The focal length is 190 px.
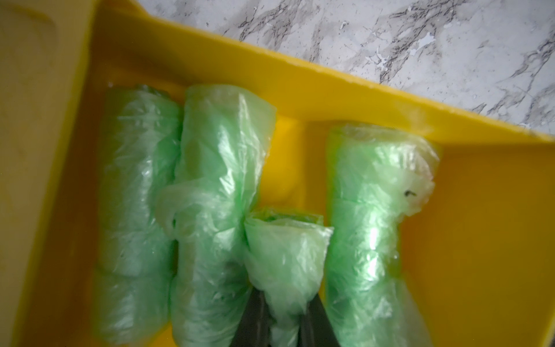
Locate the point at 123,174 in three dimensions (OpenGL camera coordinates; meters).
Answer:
(-0.071, 0.001, -0.088)

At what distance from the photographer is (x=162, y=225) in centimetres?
8.9

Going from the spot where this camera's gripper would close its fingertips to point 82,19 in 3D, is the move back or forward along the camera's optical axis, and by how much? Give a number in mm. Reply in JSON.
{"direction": "back", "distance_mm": 36}

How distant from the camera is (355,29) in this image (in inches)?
9.17

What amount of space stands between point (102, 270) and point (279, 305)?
0.274 feet

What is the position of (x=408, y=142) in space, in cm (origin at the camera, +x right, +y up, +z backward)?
(6.7, 1.7, -10.2)

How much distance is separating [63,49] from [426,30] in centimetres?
31.9

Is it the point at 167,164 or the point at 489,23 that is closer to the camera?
the point at 167,164

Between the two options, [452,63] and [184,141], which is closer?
[184,141]

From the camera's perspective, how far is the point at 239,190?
8.9cm

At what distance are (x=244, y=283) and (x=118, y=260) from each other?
58mm

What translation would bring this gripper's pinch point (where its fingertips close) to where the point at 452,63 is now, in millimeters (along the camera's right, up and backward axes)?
(203, 176, -134)

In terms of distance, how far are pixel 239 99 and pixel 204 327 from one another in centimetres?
9.6

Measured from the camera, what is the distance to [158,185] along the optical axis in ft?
0.31

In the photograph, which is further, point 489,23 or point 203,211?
point 489,23

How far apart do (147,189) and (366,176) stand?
109 millimetres

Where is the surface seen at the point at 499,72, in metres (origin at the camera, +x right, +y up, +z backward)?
(0.255, 0.115, -0.226)

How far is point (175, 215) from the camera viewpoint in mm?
85

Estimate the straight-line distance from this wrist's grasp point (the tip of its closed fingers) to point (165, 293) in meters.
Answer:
0.06

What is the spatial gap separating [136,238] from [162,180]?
2.7 cm

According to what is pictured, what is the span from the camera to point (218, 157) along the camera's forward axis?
84mm

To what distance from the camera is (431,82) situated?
231mm

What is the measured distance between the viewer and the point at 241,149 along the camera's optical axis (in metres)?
0.09

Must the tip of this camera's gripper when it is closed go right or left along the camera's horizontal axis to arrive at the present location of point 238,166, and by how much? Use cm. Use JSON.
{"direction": "left", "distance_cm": 1.9}

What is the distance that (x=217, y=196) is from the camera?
0.276 feet
